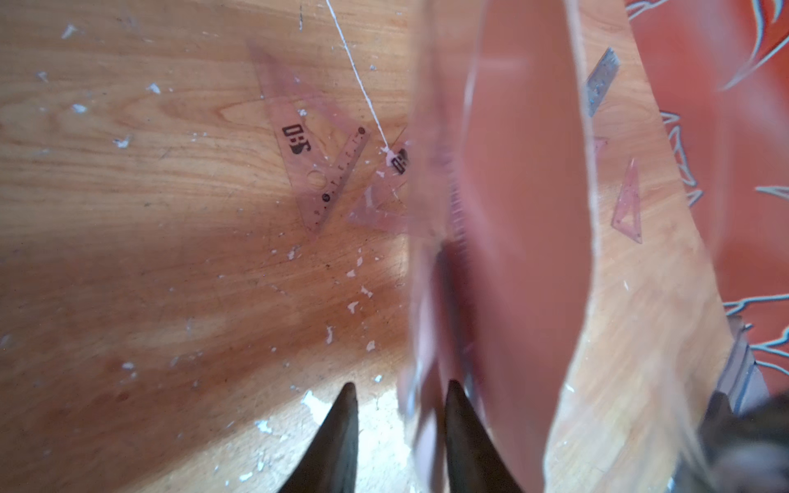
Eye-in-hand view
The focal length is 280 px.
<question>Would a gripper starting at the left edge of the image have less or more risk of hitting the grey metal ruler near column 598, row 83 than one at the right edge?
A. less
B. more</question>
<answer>A</answer>
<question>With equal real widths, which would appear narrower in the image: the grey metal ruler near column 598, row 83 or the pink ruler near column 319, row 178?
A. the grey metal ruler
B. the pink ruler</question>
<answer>A</answer>
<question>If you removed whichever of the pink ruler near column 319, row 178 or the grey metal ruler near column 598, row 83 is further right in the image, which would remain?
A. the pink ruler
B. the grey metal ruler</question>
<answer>A</answer>
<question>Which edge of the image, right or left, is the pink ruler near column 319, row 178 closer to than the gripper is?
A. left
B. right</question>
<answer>A</answer>
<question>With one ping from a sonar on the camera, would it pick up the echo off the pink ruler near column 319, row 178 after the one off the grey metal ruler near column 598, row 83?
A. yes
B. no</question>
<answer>B</answer>
